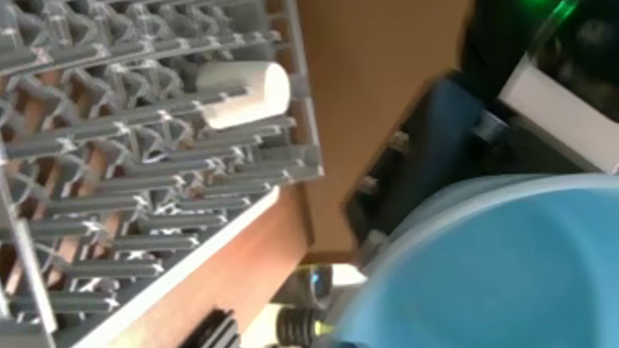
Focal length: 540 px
* **the spot at pixel (107,253) observed depth (centimetres):** 47
* **estimated depth of the spot at pixel (383,127) (centimetres):** 76
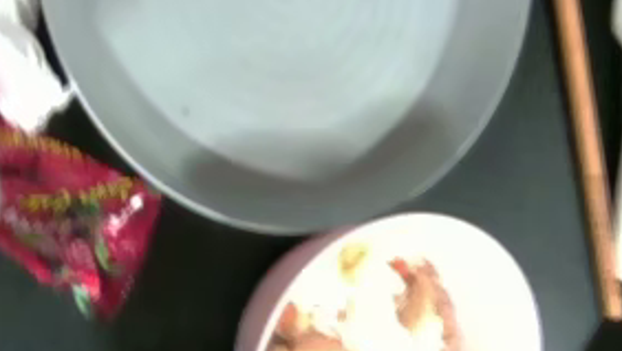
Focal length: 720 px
* **the spot at pixel (267,153) observed depth (centimetres):** 27
* **estimated depth of the spot at pixel (318,261) (centimetres):** 24
